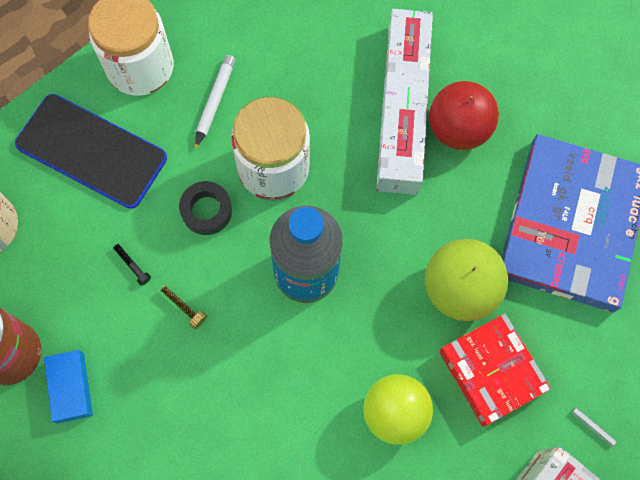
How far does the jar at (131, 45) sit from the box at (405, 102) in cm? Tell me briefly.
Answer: The distance is about 29cm.
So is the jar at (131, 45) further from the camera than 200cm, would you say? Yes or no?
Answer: no
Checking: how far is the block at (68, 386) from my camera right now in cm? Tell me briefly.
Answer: Around 83cm.
